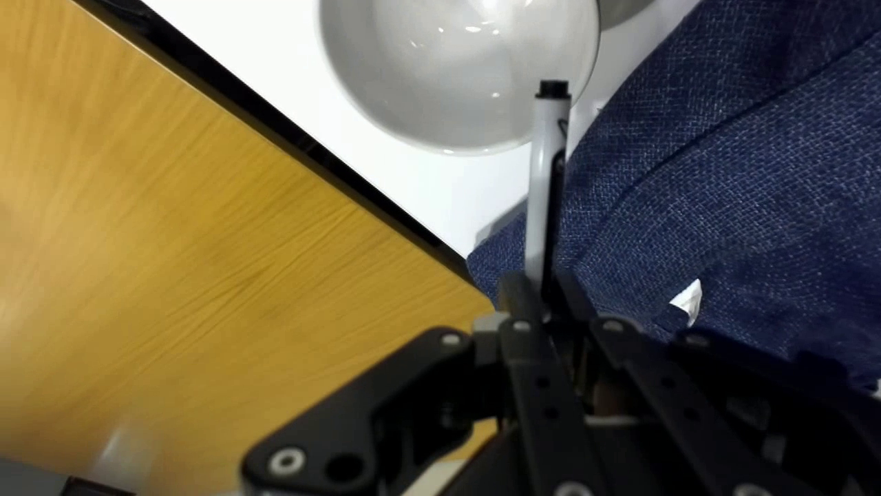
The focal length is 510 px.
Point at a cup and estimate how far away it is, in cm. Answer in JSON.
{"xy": [453, 75], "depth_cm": 28.3}
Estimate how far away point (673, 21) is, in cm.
28.0
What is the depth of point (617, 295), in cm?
36.7
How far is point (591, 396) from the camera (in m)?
0.130
